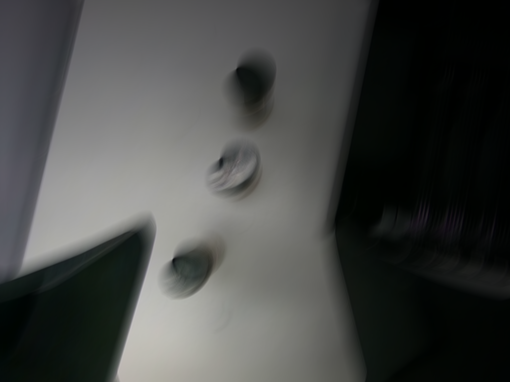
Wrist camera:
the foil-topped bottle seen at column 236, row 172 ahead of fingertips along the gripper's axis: 5.2 inches
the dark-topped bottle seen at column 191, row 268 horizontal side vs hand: Left
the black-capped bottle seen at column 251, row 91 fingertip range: 8.0 inches
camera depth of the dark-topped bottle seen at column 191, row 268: 11.9 inches
